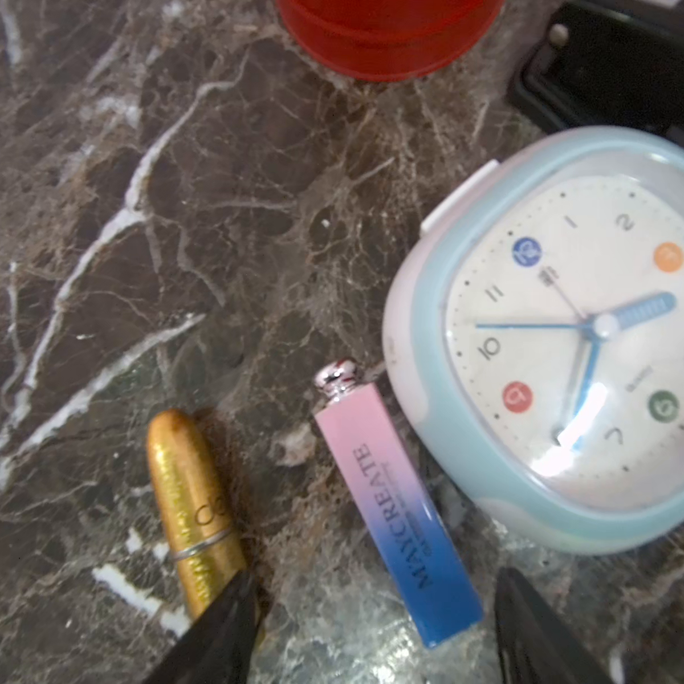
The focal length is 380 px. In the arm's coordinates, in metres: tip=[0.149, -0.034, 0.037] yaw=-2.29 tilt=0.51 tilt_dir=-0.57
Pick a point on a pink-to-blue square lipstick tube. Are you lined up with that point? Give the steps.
Pink-to-blue square lipstick tube: pixel (391, 497)
Spot straight below the gripper: (380, 535)
Error right in the image ~ 0.002 m
Error up in the image ~ 0.010 m
Image right, in the arm's axes = (cos(yaw), sin(yaw)) = (cos(-2.29), sin(-2.29)) = (-0.659, -0.752)
Image up, in the arm's axes = (-sin(yaw), cos(yaw)) = (0.752, -0.659)
Move = error right * image right + error up * image up = 0.002 * (-0.659, -0.752) + 0.010 * (0.752, -0.659) = (0.006, -0.008) m
Target = tip + move = (0.149, -0.034) + (0.006, -0.008) = (0.155, -0.042) m
Distance to move = sqrt(0.006**2 + (-0.008)**2) = 0.010 m
Lined up (within 0.02 m)? 0.010 < 0.02, so yes
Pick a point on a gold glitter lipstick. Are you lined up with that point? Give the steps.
Gold glitter lipstick: pixel (197, 518)
Spot straight below the gripper: (380, 535)
Error right in the image ~ -0.057 m
Error up in the image ~ 0.000 m
Image right, in the arm's axes = (cos(yaw), sin(yaw)) = (cos(-2.29), sin(-2.29)) = (-0.659, -0.752)
Image up, in the arm's axes = (-sin(yaw), cos(yaw)) = (0.752, -0.659)
Move = error right * image right + error up * image up = -0.057 * (-0.659, -0.752) + 0.000 * (0.752, -0.659) = (0.038, 0.043) m
Target = tip + move = (0.149, -0.034) + (0.038, 0.043) = (0.187, 0.009) m
Distance to move = sqrt(0.038**2 + 0.043**2) = 0.057 m
Lined up (within 0.02 m)? 0.057 >= 0.02, so no
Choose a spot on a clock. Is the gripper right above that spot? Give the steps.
Clock: pixel (600, 329)
Spot straight below the gripper: (380, 535)
Error right in the image ~ 0.055 m
Error up in the image ~ 0.054 m
Image right, in the arm's axes = (cos(yaw), sin(yaw)) = (cos(-2.29), sin(-2.29)) = (-0.659, -0.752)
Image up, in the arm's axes = (-sin(yaw), cos(yaw)) = (0.752, -0.659)
Move = error right * image right + error up * image up = 0.055 * (-0.659, -0.752) + 0.054 * (0.752, -0.659) = (0.004, -0.077) m
Target = tip + move = (0.149, -0.034) + (0.004, -0.077) = (0.153, -0.111) m
Distance to move = sqrt(0.004**2 + (-0.077)**2) = 0.077 m
Lined up (within 0.02 m)? 0.077 >= 0.02, so no
